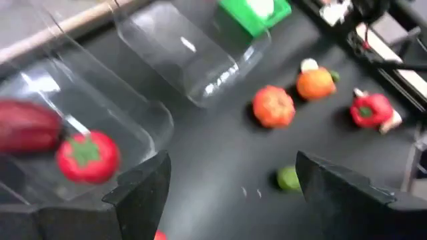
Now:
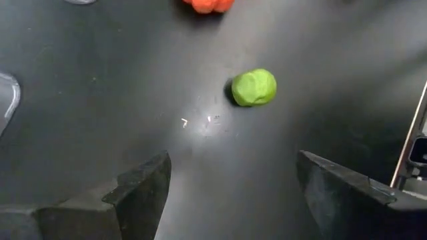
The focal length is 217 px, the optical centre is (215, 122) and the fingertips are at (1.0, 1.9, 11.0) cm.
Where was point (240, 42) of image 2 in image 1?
[285, 146]
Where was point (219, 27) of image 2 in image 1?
[270, 134]
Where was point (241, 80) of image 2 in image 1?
[285, 171]
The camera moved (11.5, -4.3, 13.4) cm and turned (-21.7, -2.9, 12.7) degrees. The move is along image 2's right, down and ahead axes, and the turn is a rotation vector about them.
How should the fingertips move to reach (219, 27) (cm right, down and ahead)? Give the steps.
In image 1: (270, 134)
Lens distortion: small
With the camera's turn undone = (270, 134) rotated by (21.7, 2.9, -12.7) degrees = (278, 34)
Parallax in x = 278 - 219 = 59 px
Pixels from centre = 278 - 215 = 63 px
Depth = (focal length · move right - pixels from centre · move ahead) / parallax = (217 · 11.5 - 63 · 13.4) / 59 = (2495.5 - 844.2) / 59 = 1651.3 / 59 = 28.0 cm
Right of the camera = (x - centre x) · depth / focal length = (219 - 215) · 28.0 / 217 = 0.5 cm
Down from the camera = (y - centre y) · depth / focal length = (27 - 122) · 28.0 / 217 = -12.3 cm
From the fingertips = (right, down, depth) - fingertips = (0.5, -12.3, 28.0) - (1.0, 1.9, 11.0) = (-0.5, -14.2, 17.0) cm
If I closed now, would that point be between the fingertips? no
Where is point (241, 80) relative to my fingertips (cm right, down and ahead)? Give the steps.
In image 1: (285, 171)
Lens distortion: small
With the camera's turn undone = (285, 171) rotated by (21.7, 2.9, -12.7) degrees = (297, 70)
Parallax in x = 297 - 241 = 56 px
Pixels from centre = 297 - 215 = 82 px
Depth = (focal length · move right - pixels from centre · move ahead) / parallax = (217 · 11.5 - 82 · 13.4) / 56 = (2495.5 - 1098.8) / 56 = 1396.7 / 56 = 24.9 cm
Right of the camera = (x - centre x) · depth / focal length = (241 - 215) · 24.9 / 217 = 3.0 cm
Down from the camera = (y - centre y) · depth / focal length = (80 - 122) · 24.9 / 217 = -4.8 cm
From the fingertips = (right, down, depth) - fingertips = (3.0, -4.8, 24.9) - (1.0, 1.9, 11.0) = (2.0, -6.7, 13.9) cm
If I closed now, would that point be between the fingertips? no
